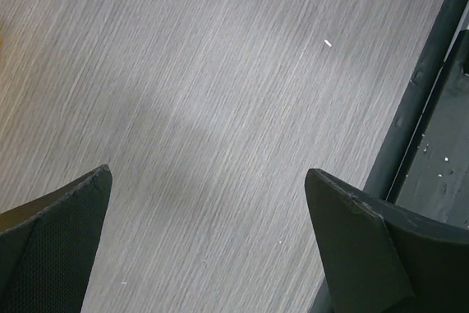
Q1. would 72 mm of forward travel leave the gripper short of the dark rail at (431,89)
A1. yes

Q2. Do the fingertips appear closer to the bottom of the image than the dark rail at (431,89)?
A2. yes

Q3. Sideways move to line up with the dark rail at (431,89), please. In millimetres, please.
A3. 230 mm right

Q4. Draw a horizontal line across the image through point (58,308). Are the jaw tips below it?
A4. no

